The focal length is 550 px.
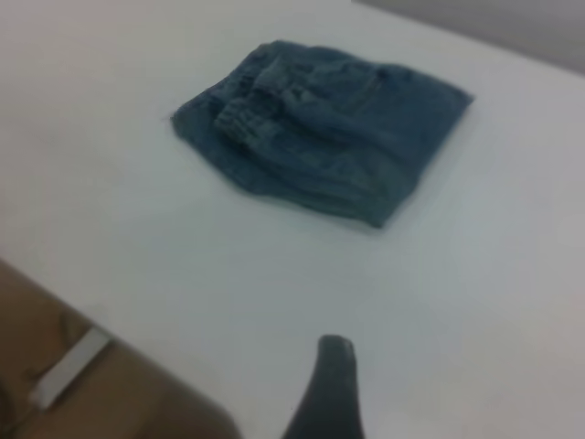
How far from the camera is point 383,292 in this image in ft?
1.559

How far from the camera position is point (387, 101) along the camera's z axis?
0.561 meters

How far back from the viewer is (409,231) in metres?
0.516

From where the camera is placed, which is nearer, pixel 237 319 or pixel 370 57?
pixel 237 319

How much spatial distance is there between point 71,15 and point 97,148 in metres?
0.267

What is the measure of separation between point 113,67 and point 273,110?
0.249 m

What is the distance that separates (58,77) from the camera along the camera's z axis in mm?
668

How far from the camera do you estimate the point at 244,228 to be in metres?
0.518

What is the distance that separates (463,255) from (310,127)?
7.21 inches

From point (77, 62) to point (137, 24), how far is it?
0.329ft

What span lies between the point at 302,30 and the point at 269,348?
0.459 metres

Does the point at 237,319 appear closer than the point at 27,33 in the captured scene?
Yes

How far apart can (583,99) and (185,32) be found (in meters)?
0.489

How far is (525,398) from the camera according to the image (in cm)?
42.0

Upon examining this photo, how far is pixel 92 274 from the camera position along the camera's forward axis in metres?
0.491

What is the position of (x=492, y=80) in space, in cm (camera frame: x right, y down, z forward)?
(24.4, -17.3, 67.0)

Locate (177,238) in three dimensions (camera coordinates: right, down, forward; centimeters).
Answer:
(-10.1, 1.3, 51.2)

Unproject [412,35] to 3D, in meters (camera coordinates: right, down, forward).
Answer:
(0.164, -0.249, 0.736)

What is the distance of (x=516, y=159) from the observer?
1.924 ft

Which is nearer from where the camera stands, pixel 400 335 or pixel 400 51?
pixel 400 335

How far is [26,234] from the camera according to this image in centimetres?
52.3
